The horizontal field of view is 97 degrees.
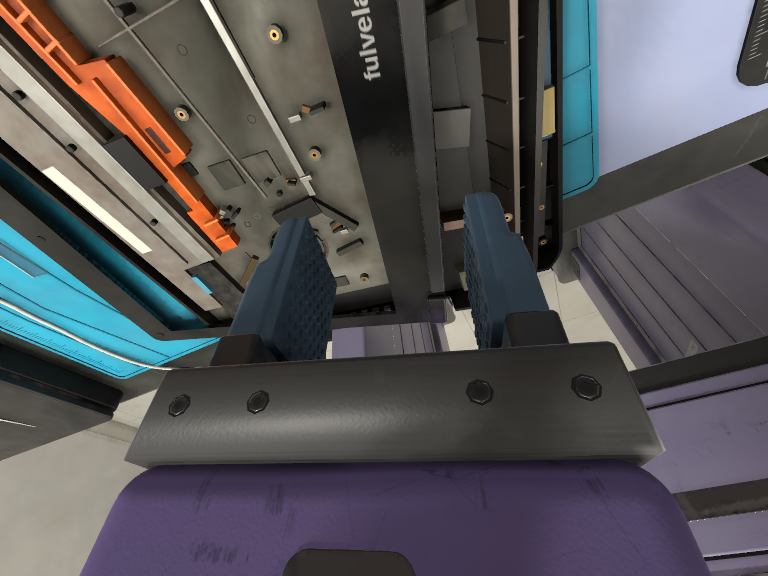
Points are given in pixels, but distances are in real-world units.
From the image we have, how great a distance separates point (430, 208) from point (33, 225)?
8.41 inches

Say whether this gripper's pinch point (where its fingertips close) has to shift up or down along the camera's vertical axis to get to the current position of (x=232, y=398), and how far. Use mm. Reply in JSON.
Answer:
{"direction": "down", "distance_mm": 39}

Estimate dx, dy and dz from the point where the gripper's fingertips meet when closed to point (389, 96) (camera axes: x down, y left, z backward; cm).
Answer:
(-5.6, 0.1, 0.3)

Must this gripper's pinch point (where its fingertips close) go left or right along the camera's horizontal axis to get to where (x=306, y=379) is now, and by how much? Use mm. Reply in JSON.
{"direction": "left", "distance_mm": 19}

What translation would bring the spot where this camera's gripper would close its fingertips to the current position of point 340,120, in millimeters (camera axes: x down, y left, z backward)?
(-60, 23, -24)

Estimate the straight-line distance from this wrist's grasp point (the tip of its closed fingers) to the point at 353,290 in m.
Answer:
0.12

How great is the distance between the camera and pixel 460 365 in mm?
65

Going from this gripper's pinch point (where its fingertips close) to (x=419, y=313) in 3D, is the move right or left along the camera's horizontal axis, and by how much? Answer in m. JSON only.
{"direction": "right", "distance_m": 0.021}

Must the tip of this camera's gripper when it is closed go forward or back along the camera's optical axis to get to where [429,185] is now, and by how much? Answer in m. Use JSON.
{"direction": "forward", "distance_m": 0.023}

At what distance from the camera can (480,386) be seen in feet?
0.20

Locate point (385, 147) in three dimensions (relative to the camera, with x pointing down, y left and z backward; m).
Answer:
(-0.059, -0.001, -0.143)

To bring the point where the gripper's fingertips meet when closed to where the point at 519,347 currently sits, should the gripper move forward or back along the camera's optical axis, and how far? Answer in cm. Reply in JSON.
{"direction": "back", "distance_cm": 6.5}

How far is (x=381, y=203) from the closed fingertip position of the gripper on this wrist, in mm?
42

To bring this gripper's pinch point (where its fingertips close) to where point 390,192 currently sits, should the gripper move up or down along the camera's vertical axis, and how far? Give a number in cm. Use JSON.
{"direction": "up", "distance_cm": 2.9}

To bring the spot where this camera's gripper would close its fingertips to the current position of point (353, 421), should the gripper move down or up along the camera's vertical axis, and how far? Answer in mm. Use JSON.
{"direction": "down", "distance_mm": 41}

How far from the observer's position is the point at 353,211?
0.628 feet

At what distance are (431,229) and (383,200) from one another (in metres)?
0.03

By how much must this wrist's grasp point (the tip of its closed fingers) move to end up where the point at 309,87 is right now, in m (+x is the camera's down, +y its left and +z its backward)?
(-0.069, 0.035, -0.013)

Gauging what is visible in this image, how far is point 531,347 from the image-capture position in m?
0.07

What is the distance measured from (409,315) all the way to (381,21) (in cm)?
16.4
